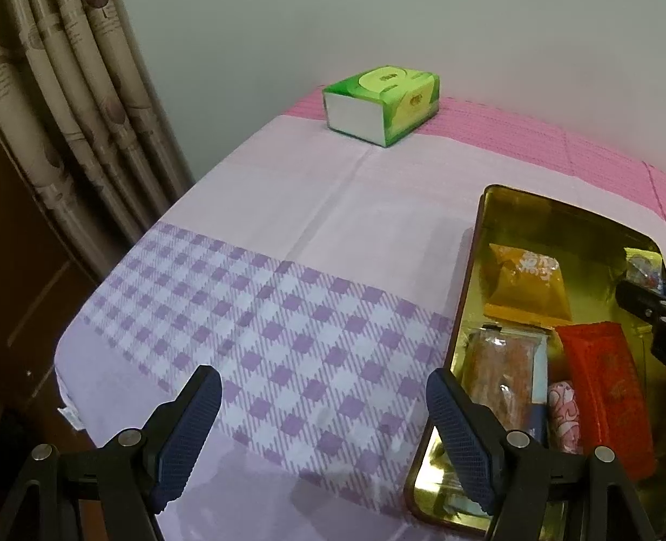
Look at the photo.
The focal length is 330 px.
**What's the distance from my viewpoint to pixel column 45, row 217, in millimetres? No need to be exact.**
roughly 610 millimeters

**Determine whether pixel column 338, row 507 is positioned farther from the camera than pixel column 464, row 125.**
no

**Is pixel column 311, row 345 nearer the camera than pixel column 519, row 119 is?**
yes

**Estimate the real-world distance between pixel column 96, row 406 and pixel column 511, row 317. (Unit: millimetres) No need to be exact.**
roughly 326 millimeters

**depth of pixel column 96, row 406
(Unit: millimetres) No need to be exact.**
roughly 202 millimeters

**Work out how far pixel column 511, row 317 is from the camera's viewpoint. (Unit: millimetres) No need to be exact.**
roughly 212 millimeters

